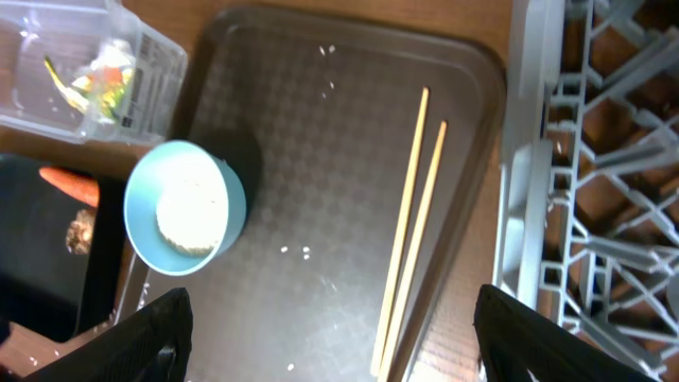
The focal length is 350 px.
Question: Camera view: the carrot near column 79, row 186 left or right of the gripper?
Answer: left

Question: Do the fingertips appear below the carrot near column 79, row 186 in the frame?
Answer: Yes.

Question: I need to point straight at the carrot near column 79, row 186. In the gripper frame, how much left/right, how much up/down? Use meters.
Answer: left by 0.289, down by 0.084

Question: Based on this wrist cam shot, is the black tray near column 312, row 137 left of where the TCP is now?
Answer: Yes.

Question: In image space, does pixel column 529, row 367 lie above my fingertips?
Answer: No.

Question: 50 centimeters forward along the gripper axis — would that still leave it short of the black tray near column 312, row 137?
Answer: No.

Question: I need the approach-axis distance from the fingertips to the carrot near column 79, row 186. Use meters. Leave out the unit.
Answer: 0.273

